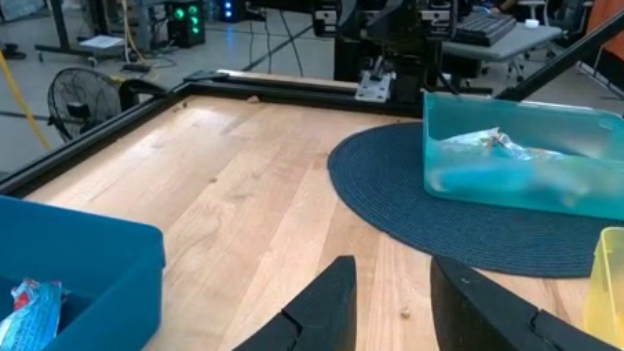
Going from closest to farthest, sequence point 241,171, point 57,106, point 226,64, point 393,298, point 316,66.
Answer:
point 393,298 < point 241,171 < point 57,106 < point 316,66 < point 226,64

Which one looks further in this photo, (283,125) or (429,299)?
(283,125)

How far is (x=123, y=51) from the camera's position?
11.497 feet

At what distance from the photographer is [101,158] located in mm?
525

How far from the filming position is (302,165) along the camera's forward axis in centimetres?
52.7

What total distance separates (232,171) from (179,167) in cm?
5.9

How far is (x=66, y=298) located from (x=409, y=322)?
24.1cm

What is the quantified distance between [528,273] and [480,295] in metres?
0.319

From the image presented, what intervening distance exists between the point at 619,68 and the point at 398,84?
333.1cm

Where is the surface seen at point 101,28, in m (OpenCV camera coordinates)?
(-1.655, -1.161, 3.694)

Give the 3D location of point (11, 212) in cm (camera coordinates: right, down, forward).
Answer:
(-20.4, 2.6, 31.9)

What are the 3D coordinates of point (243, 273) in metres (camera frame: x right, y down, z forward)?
(-0.053, 0.077, 0.352)

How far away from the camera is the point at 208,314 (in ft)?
1.021

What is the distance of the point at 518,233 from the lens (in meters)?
0.407

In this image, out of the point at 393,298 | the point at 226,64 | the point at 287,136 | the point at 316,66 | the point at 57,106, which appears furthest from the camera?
the point at 226,64

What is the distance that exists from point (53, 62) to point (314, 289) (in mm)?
4091

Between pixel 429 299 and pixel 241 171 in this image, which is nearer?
pixel 429 299

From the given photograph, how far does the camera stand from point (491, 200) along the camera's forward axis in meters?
0.452

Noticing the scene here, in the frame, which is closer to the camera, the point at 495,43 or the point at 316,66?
the point at 495,43

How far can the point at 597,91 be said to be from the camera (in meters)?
3.143

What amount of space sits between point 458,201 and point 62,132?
1.830m

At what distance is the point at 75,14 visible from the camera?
396.8cm

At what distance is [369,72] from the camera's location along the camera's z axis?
75.6cm
